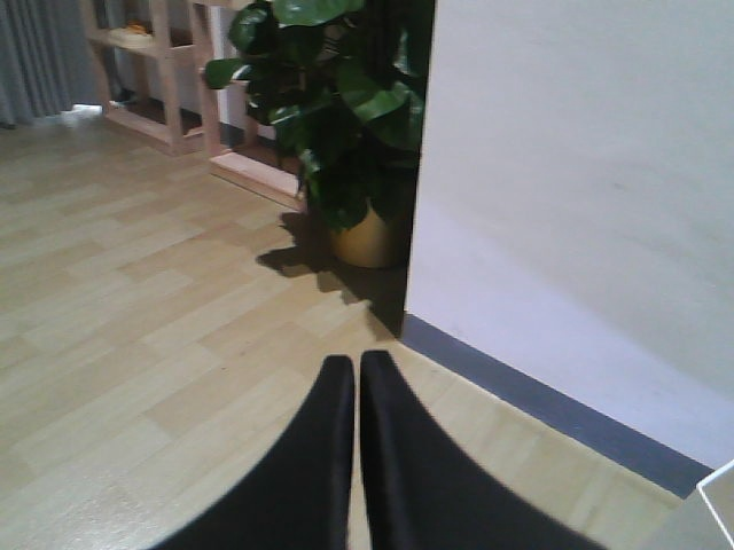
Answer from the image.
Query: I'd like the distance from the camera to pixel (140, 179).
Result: 249.3 cm
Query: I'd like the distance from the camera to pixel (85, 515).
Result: 108.4 cm
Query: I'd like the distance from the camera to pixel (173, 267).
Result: 187.4 cm
